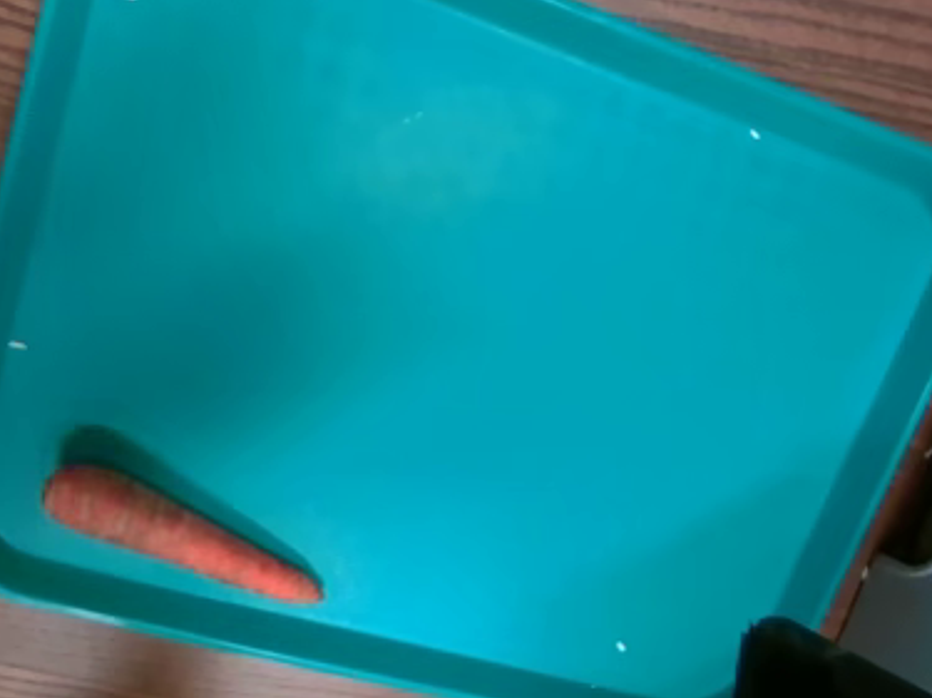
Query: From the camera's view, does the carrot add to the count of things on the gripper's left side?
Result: yes
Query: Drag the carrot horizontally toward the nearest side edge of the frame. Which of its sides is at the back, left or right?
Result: right
